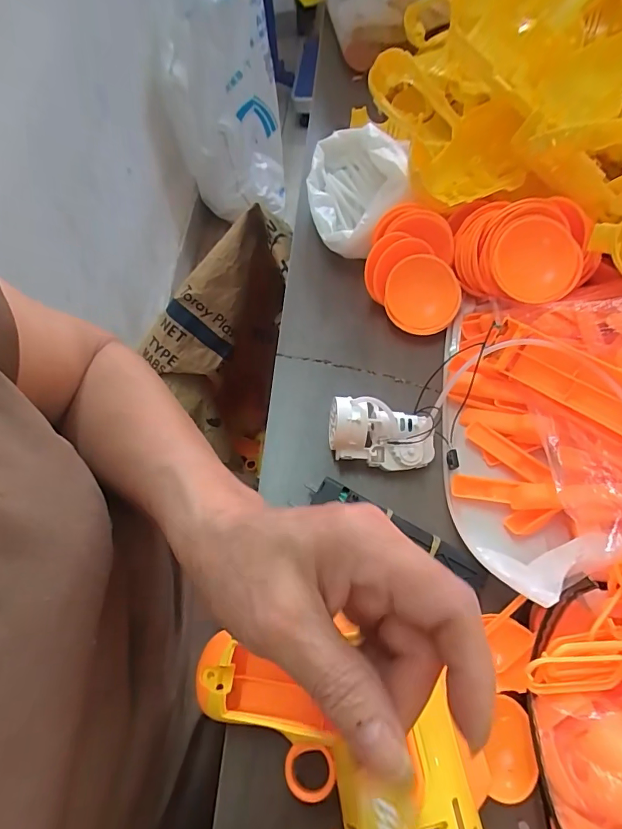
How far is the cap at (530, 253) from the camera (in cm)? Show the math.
Edges: (489, 259), (583, 259)
Physical span ≈ 6.6 cm
Apparent span = 583 - 489 = 94 px
Focal length ≈ 440 px
Distance = focal length * physical span / apparent span = 440 * 6.6 / 94 = 30.9 cm
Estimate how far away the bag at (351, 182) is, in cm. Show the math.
Edges: (364, 125), (363, 259)
Physical span ≈ 11.9 cm
Apparent span = sqrt((364 - 363)^2 + (259 - 125)^2) = 134 px
Distance = focal length * physical span / apparent span = 440 * 11.9 / 134 = 39.1 cm
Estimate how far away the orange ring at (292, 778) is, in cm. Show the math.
Edges: (309, 742), (309, 804)
Physical span ≈ 3.0 cm
Apparent span = 804 - 742 = 62 px
Distance = focal length * physical span / apparent span = 440 * 3.0 / 62 = 21.3 cm
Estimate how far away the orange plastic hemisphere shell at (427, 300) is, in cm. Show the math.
Edges: (422, 254), (422, 336)
Physical span ≈ 6.4 cm
Apparent span = 336 - 254 = 82 px
Distance = focal length * physical span / apparent span = 440 * 6.4 / 82 = 34.3 cm
